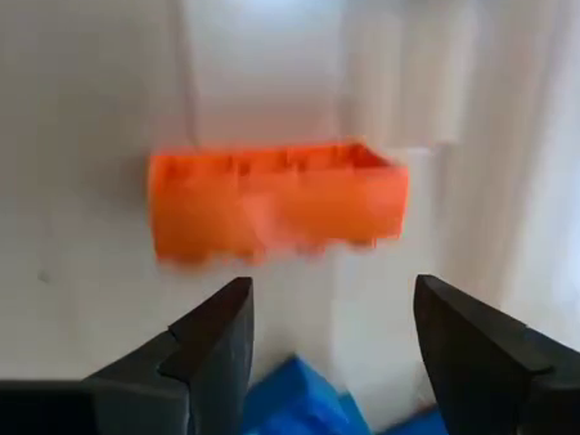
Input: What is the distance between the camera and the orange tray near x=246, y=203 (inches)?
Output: 4.1 inches.
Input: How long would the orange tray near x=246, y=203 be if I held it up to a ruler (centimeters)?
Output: 6.5 centimeters.
